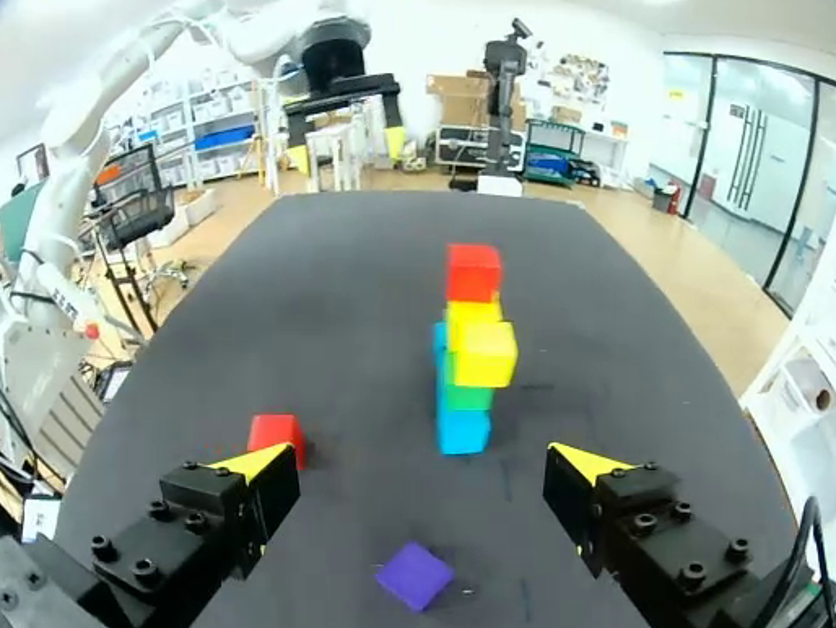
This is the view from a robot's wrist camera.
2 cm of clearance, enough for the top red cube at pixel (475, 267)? No.
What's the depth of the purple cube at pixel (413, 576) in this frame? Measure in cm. 14.5 cm.
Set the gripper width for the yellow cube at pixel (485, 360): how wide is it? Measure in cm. 3.6 cm.
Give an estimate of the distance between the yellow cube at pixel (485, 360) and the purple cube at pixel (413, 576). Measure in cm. 12.9 cm.
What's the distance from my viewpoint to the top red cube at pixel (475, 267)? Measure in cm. 21.4 cm.
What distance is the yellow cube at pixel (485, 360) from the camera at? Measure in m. 0.197 m.
